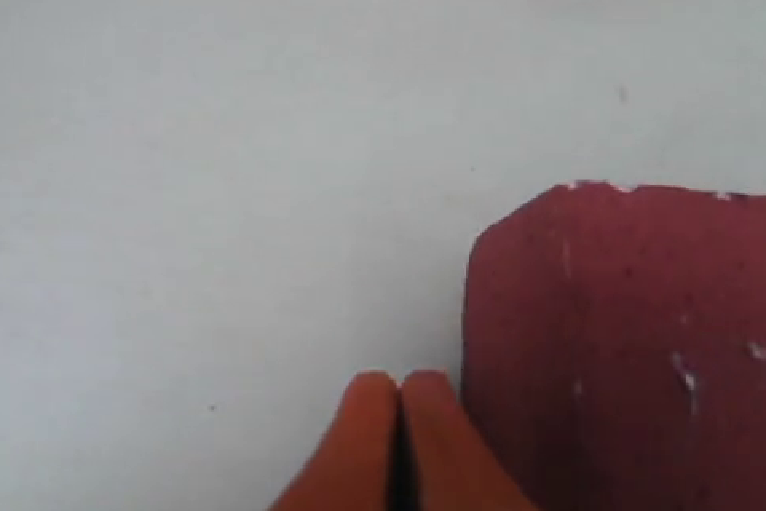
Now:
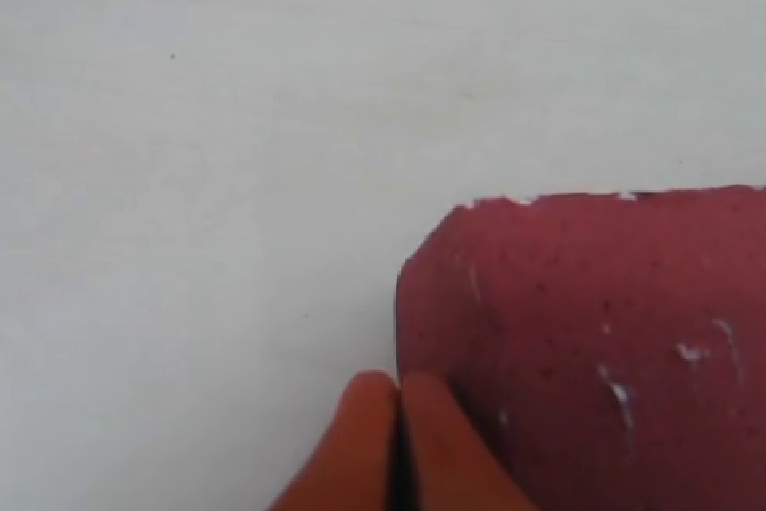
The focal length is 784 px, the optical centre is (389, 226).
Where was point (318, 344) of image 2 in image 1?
[493, 204]
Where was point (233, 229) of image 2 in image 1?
[428, 97]
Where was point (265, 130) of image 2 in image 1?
[460, 13]
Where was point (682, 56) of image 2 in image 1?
out of view
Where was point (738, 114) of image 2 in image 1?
out of view
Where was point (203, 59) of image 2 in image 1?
out of view
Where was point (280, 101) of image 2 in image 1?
out of view
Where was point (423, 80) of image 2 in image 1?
out of view
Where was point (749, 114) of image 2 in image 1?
out of view
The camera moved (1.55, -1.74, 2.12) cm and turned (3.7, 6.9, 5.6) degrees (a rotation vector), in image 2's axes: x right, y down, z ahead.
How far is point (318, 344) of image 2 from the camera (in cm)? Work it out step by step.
Match in image 1: (493, 204)
Lens distortion: small
Without the rotation = (493, 204) rotated by (-3.7, -6.9, -5.6) degrees = (398, 249)
Parallax in y = 249 − 344 = -95 px
Pixels from centre = 249 − 226 = 23 px
Depth = (focal length × move down − pixels from centre × move ahead) ÷ parallax = (784 × (-1.74) − 23 × 2.12) ÷ (-95) = (-1364.16 − 48.76) ÷ (-95) = -1412.92 ÷ (-95) = 14.9 cm
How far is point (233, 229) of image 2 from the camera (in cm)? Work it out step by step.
Match in image 1: (428, 97)
Lens distortion: small
Without the rotation = (428, 97) rotated by (-3.7, -6.9, -5.6) degrees = (323, 150)
Parallax in x = 323 − 233 = 90 px
Pixels from centre = 323 − 389 = -66 px
Depth = (focal length × move right − pixels from centre × move ahead) ÷ parallax = (784 × 1.55 − (-66) × 2.12) ÷ 90 = (1215.2 − (-139.92)) ÷ 90 = 1355.12 ÷ 90 = 15.1 cm
